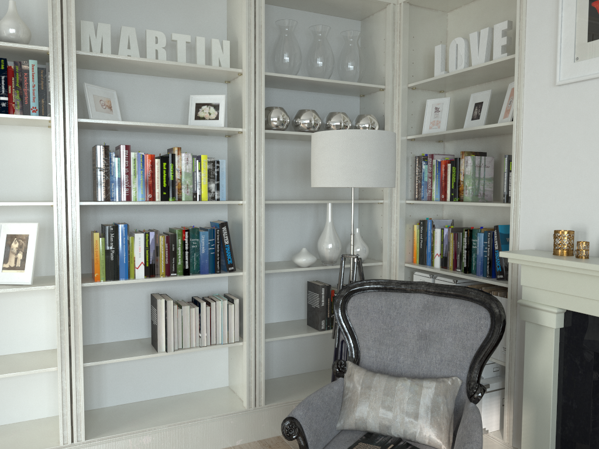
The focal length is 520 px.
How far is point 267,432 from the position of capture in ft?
9.97

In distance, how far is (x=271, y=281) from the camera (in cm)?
342

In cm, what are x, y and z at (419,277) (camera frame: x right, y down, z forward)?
(76, 34, 330)

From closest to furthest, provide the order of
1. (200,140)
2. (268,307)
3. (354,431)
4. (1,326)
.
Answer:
(354,431), (1,326), (200,140), (268,307)

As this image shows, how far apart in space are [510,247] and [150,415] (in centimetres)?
212

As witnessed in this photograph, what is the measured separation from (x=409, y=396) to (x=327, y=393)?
1.14 feet

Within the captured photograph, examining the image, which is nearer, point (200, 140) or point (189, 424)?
point (189, 424)

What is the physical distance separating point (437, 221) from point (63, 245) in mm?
2130

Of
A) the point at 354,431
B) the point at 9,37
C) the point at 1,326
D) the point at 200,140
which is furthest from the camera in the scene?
the point at 200,140

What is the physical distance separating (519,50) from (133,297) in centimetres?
244

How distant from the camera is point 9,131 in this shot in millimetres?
2695

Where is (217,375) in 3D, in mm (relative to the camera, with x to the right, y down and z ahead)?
(-517, 959, 3289)

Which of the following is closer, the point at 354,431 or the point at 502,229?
the point at 354,431

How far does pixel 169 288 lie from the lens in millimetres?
3119

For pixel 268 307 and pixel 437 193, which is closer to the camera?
pixel 437 193

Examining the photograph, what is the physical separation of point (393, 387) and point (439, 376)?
22 cm

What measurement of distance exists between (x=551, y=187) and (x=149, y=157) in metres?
1.98

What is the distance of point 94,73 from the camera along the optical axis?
2862 mm

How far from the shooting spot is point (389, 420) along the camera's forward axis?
6.95ft

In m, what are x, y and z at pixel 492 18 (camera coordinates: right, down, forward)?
(1.15, -1.23, 3.09)

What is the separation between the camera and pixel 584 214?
2.19m

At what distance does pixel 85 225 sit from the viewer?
9.47 ft

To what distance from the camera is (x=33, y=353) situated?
2.77 m
